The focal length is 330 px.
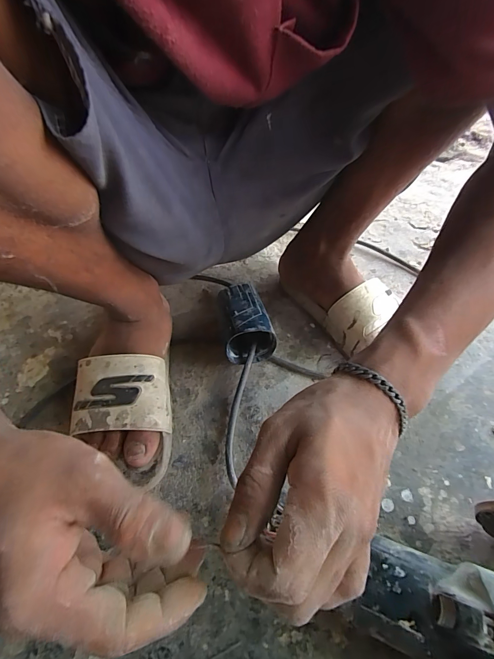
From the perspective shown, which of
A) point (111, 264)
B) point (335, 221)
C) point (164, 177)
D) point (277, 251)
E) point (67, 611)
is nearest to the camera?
point (67, 611)

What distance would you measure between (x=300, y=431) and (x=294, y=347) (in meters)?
0.265

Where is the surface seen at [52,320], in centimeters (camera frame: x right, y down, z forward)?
(-28.7, -1.3, 48.1)

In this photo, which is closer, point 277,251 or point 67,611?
point 67,611

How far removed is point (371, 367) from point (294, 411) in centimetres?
5.5

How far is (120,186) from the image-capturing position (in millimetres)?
202

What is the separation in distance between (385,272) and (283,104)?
1.070ft

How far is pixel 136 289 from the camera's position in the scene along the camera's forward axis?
33.8cm

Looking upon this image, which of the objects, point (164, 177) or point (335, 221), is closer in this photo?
point (164, 177)

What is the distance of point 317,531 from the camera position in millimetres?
142

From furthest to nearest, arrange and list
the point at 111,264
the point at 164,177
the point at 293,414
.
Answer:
the point at 111,264, the point at 164,177, the point at 293,414

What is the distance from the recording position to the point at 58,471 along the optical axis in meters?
0.152

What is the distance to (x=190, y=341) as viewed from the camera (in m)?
0.444

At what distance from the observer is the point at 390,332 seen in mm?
207

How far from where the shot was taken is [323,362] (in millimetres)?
422

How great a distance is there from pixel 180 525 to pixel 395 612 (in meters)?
0.183

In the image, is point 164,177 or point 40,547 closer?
point 40,547

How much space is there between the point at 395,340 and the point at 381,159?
8.66 inches

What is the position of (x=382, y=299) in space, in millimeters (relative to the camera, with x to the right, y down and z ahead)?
(167, -37, 403)

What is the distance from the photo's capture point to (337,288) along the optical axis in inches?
15.88

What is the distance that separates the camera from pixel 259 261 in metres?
0.542

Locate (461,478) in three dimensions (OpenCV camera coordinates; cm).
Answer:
(21.3, 14.7, 32.2)

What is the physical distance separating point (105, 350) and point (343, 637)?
34.2cm
